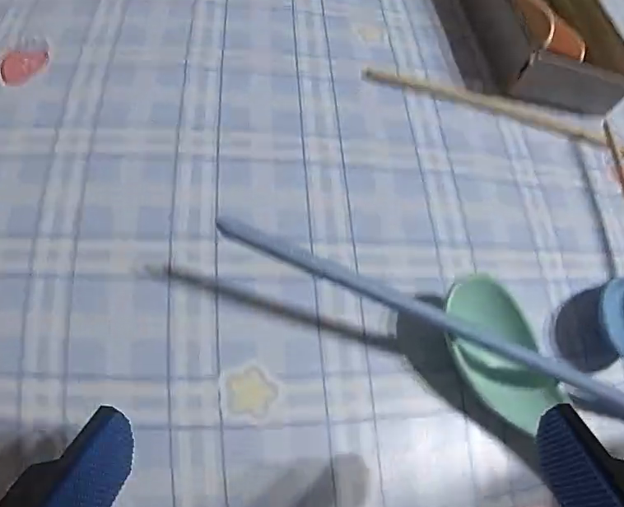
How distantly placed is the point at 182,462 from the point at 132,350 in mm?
40

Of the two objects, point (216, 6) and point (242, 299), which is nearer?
point (242, 299)

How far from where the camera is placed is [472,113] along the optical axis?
242mm

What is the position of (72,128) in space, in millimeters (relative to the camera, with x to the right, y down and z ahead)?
(-98, -51, 187)

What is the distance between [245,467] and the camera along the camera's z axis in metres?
0.149

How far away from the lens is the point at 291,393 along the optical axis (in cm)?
16.3

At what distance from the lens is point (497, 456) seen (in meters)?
0.168

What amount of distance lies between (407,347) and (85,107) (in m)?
0.162

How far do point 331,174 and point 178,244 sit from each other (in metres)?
0.068

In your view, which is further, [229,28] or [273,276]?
[229,28]

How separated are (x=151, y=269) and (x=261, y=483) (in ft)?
0.265

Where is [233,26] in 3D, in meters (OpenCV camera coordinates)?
(-0.039, -0.112, 0.231)

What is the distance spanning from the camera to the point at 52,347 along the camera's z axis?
15.1 cm

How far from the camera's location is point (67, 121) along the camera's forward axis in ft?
0.616

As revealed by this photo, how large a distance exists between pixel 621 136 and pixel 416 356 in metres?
0.214

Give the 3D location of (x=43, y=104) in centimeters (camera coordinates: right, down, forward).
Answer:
(-11.5, -6.4, 18.9)

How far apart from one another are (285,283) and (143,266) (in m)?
0.050

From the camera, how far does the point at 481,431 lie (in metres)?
0.171

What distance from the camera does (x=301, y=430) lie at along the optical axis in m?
0.159

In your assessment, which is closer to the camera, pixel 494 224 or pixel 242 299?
pixel 242 299

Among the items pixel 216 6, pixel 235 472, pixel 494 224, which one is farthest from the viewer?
pixel 216 6

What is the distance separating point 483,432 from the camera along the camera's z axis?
0.562 feet

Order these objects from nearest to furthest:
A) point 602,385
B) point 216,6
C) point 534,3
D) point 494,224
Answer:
point 602,385 → point 494,224 → point 216,6 → point 534,3
